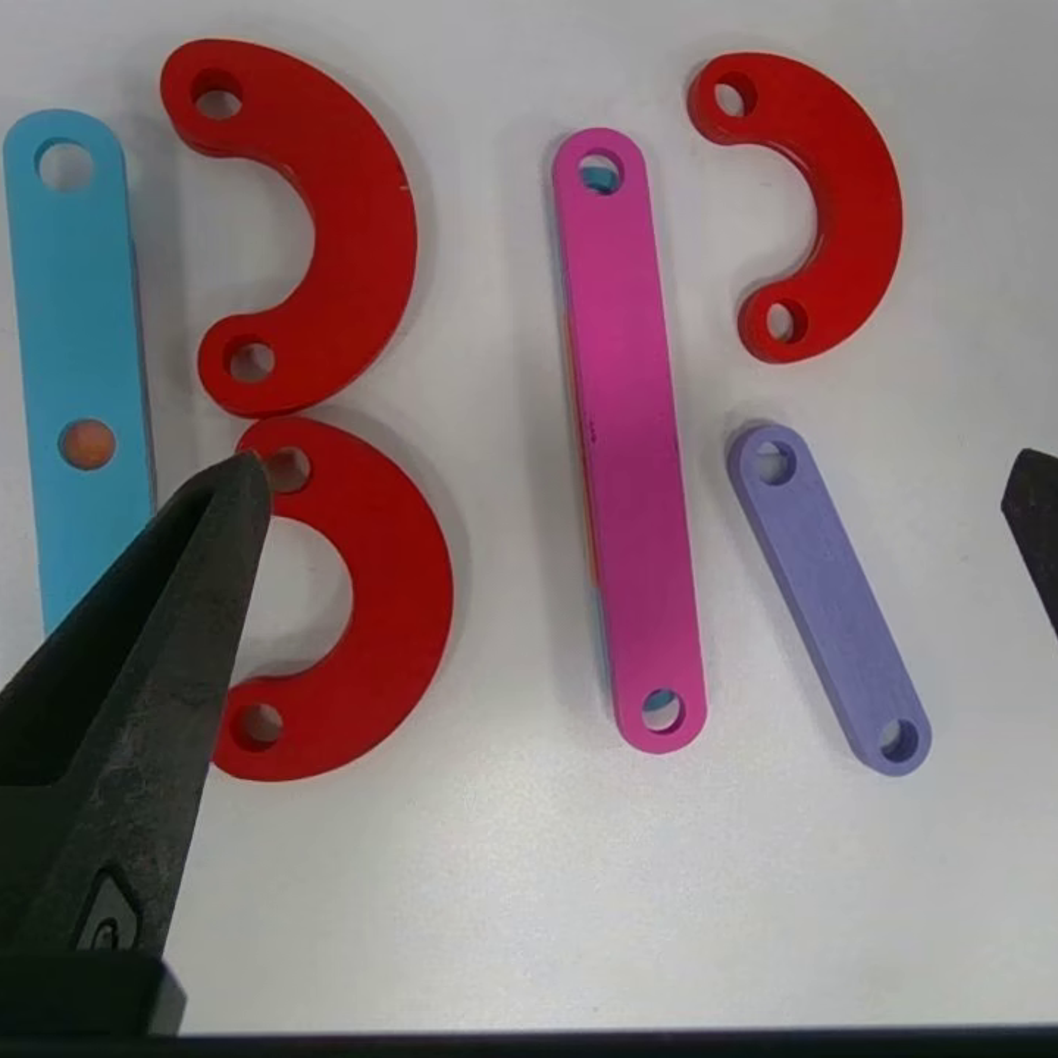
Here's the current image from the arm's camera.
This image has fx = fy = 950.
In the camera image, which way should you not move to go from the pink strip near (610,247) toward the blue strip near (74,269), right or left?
Right

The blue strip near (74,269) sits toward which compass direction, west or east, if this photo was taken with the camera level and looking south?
East

